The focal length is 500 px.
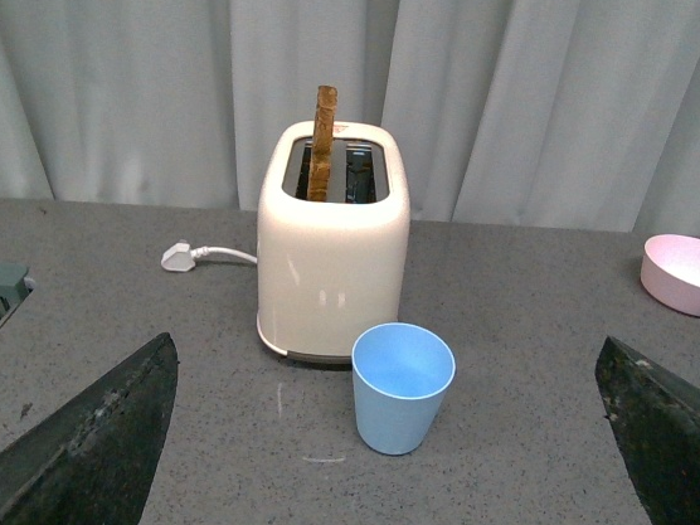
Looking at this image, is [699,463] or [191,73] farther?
[191,73]

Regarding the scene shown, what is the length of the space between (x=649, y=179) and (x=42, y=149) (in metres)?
0.838

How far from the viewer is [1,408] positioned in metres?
0.410

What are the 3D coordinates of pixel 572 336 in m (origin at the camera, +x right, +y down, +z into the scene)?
(0.237, 0.079, 0.540)

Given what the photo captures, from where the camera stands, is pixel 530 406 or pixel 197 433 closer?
pixel 197 433

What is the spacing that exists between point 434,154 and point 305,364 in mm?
349

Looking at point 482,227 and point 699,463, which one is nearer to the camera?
point 699,463

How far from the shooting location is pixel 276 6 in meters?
0.570

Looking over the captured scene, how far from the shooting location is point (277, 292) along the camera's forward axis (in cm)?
43.0

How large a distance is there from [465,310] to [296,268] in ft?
0.768

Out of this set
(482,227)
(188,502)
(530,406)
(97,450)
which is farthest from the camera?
(482,227)

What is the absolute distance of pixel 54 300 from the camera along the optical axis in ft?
1.738

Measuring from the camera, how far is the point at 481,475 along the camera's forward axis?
1.295 feet

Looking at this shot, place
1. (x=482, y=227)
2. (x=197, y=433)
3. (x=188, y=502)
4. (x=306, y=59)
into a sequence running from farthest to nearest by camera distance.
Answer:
(x=482, y=227), (x=306, y=59), (x=197, y=433), (x=188, y=502)

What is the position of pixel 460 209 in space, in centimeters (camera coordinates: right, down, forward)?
(15.6, -7.5, 71.6)

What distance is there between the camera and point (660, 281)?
0.592m

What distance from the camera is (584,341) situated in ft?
1.751

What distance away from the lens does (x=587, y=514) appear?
0.373 m

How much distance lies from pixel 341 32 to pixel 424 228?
27.8 centimetres

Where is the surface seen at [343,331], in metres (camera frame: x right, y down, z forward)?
(-0.006, 0.061, 0.443)

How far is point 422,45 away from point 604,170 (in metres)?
0.304

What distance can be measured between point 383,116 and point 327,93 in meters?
0.244

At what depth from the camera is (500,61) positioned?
58.9cm
